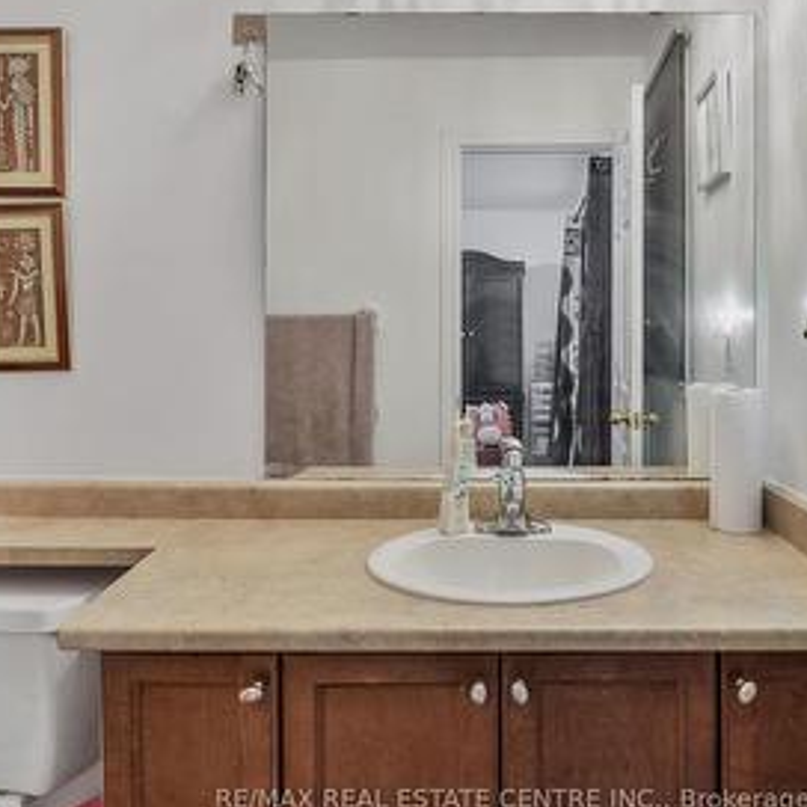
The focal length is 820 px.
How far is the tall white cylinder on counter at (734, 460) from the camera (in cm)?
151.6
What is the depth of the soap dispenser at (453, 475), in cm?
146.4
